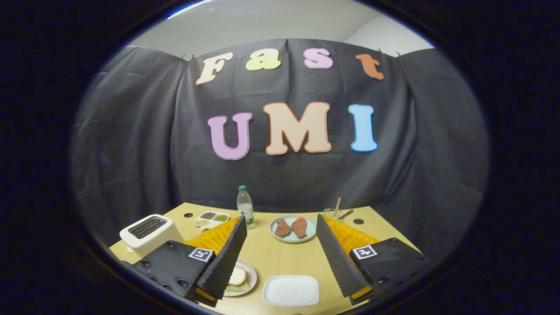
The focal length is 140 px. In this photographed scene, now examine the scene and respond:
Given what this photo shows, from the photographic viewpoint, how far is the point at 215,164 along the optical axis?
754 mm

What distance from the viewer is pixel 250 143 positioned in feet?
2.305

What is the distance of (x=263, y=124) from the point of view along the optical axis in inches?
26.40

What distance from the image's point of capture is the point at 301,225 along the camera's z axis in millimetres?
547

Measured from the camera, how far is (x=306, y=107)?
2.049 ft

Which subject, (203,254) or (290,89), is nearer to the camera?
(203,254)

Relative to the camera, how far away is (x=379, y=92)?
1.815ft

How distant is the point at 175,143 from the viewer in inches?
28.85

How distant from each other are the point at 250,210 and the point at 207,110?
0.658 meters

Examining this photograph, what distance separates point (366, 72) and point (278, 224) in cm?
100.0

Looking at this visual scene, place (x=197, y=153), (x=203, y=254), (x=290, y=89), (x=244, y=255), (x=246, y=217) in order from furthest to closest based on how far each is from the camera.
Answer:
1. (x=197, y=153)
2. (x=290, y=89)
3. (x=246, y=217)
4. (x=244, y=255)
5. (x=203, y=254)

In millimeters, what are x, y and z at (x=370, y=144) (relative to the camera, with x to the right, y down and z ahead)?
(433, -106, 618)

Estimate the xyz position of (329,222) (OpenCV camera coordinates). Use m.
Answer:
(0.045, 0.066, 0.124)

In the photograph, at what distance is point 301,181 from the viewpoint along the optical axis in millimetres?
720

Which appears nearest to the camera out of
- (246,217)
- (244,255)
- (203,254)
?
(203,254)

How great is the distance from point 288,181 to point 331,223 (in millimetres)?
610

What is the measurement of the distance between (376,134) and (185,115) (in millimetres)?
1116

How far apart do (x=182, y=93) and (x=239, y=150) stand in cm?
65.4

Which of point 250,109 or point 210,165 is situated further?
point 210,165

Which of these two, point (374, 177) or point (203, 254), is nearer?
point (203, 254)

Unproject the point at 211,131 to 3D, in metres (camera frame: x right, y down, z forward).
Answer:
(-0.402, -0.205, 0.710)

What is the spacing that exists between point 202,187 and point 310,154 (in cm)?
69.4

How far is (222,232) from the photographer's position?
0.101 m
